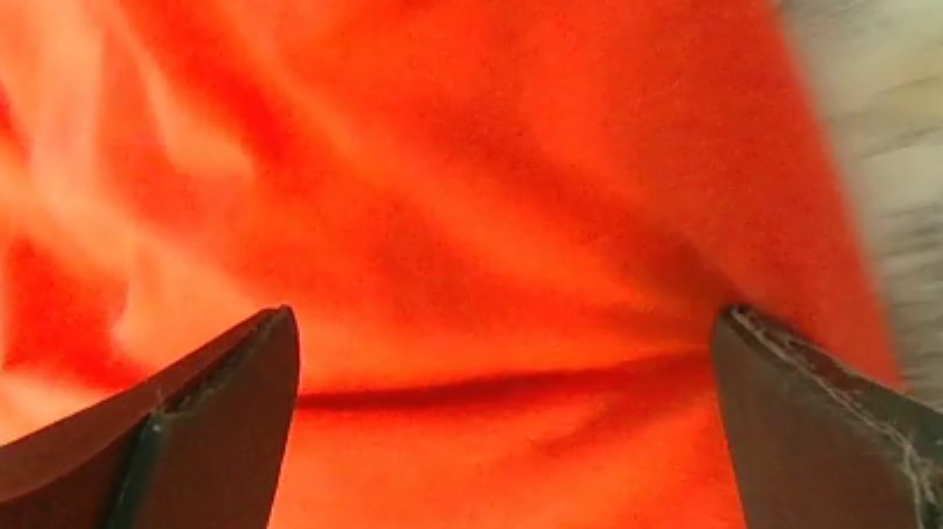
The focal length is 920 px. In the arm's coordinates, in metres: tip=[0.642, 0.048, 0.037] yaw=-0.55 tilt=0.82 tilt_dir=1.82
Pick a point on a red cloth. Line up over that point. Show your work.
Red cloth: at (345, 1)
Spot straight below the gripper: (550, 301)
Offset right in the image: about -0.041 m
Offset up in the image: about 0.048 m
Image right, in the arm's axes = (cos(yaw), sin(yaw)) = (cos(-0.55), sin(-0.55)) = (0.853, -0.523)
Image up, in the arm's axes = (-sin(yaw), cos(yaw)) = (0.523, 0.853)
Move = offset right * image right + offset up * image up = -0.041 * (0.853, -0.523) + 0.048 * (0.523, 0.853) = (-0.010, 0.062) m
Target = tip + move = (0.642, 0.048) + (-0.010, 0.062) = (0.632, 0.110) m
Distance to move = sqrt((-0.010)^2 + 0.062^2) = 0.063 m
Lined up to begin with (within 0.02 m)? 0.063 >= 0.02, so no
